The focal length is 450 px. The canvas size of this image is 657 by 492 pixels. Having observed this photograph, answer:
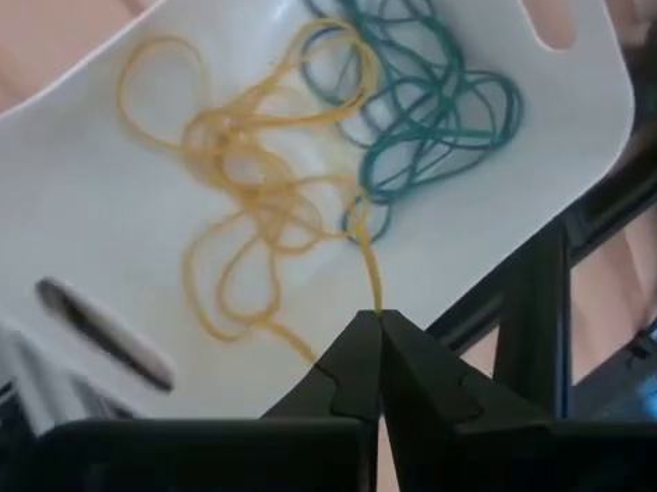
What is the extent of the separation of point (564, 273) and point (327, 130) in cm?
11.7

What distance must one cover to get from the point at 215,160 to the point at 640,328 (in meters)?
0.334

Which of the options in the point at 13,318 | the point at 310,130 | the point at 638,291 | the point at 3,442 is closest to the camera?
the point at 13,318

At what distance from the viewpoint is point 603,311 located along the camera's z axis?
318 millimetres

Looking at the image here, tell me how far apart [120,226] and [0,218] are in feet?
0.189

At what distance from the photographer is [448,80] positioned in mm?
212

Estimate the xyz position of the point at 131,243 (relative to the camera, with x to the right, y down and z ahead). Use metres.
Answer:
(-0.085, -0.001, 0.198)

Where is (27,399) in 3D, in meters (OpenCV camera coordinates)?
(-0.109, 0.055, 0.163)

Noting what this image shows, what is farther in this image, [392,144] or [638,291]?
[638,291]

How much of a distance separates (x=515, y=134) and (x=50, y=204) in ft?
0.664

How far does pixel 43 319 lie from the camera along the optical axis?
13.5 cm

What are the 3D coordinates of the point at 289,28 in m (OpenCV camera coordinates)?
(-0.016, -0.092, 0.191)

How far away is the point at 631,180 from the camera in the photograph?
0.861 feet

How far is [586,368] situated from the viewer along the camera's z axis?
33.5 centimetres

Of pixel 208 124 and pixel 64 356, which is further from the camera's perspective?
pixel 208 124

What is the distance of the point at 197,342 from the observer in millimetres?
211

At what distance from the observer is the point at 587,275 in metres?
0.302

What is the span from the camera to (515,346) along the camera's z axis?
0.503 feet

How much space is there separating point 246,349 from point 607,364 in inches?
11.19

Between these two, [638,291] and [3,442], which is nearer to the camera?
[3,442]

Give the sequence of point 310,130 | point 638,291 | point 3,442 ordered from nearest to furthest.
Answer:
point 310,130 → point 3,442 → point 638,291

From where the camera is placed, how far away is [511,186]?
19.5cm

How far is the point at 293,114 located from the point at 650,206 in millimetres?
224
